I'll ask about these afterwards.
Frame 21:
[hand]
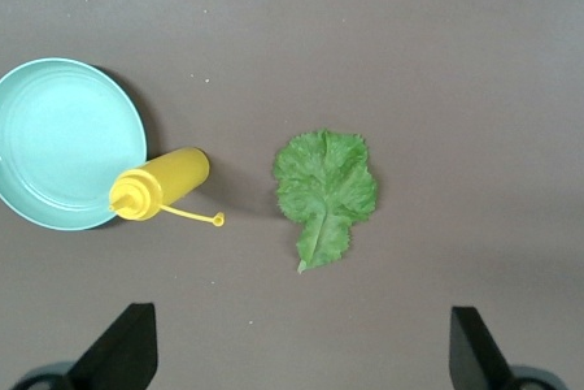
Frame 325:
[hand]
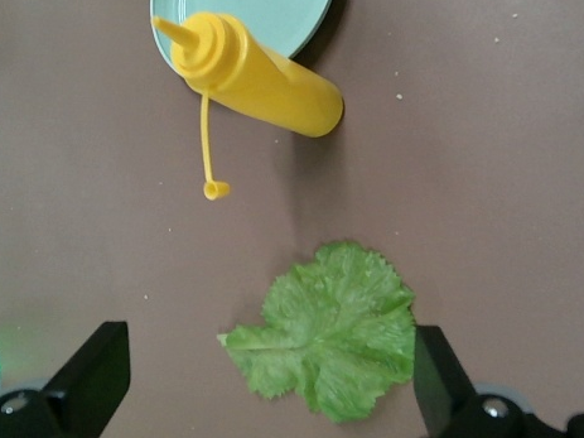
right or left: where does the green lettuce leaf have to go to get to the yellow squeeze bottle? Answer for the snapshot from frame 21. Left.
